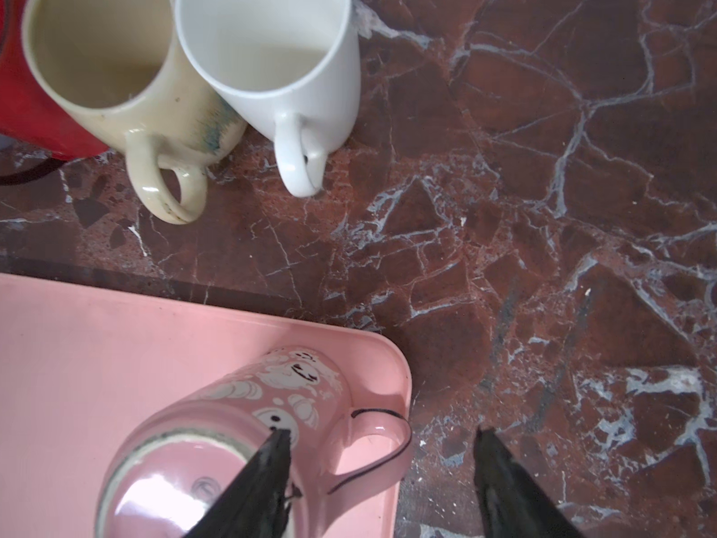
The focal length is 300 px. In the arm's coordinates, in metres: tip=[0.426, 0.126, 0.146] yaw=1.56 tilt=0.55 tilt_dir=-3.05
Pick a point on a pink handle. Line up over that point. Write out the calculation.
Pink handle: at (349, 488)
Where the gripper would land: (392, 360)
Offset right in the picture: about -0.018 m
Offset up in the picture: about -0.039 m
Picture right, in the arm's axes = (cos(yaw), sin(yaw)) = (cos(1.56), sin(1.56)) = (0.011, 1.000)
Picture up, in the arm's axes = (-sin(yaw), cos(yaw)) = (-1.000, 0.011)
Move = offset right * picture right + offset up * picture up = -0.018 * (0.011, 1.000) + (-0.039) * (-1.000, 0.011) = (0.039, -0.018) m
Goal = tip + move = (0.426, 0.126) + (0.039, -0.018) = (0.465, 0.108) m
Distance to move = sqrt(0.039^2 + (-0.018)^2) = 0.043 m
Lined up before moving (within 0.02 m)? 0.043 >= 0.02, so no
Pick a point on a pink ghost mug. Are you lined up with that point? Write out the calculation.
Pink ghost mug: at (181, 456)
Where the gripper would land: (392, 360)
Offset right in the picture: about -0.077 m
Offset up in the picture: about -0.014 m
Picture right, in the arm's axes = (cos(yaw), sin(yaw)) = (cos(1.56), sin(1.56)) = (0.011, 1.000)
Picture up, in the arm's axes = (-sin(yaw), cos(yaw)) = (-1.000, 0.011)
Move = offset right * picture right + offset up * picture up = -0.077 * (0.011, 1.000) + (-0.014) * (-1.000, 0.011) = (0.013, -0.077) m
Goal = tip + move = (0.426, 0.126) + (0.013, -0.077) = (0.439, 0.049) m
Distance to move = sqrt(0.013^2 + (-0.077)^2) = 0.078 m
Lined up (within 0.02 m)? 0.078 >= 0.02, so no
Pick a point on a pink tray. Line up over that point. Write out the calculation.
Pink tray: at (65, 350)
Where the gripper would land: (392, 360)
Offset right in the picture: about -0.263 m
Offset up in the picture: about 0.002 m
Picture right, in the arm's axes = (cos(yaw), sin(yaw)) = (cos(1.56), sin(1.56)) = (0.011, 1.000)
Picture up, in the arm's axes = (-sin(yaw), cos(yaw)) = (-1.000, 0.011)
Move = offset right * picture right + offset up * picture up = -0.263 * (0.011, 1.000) + 0.002 * (-1.000, 0.011) = (-0.005, -0.263) m
Goal = tip + move = (0.426, 0.126) + (-0.005, -0.263) = (0.421, -0.137) m
Distance to move = sqrt((-0.005)^2 + (-0.263)^2) = 0.263 m
Lined up before moving (within 0.02 m)? 0.263 >= 0.02, so no
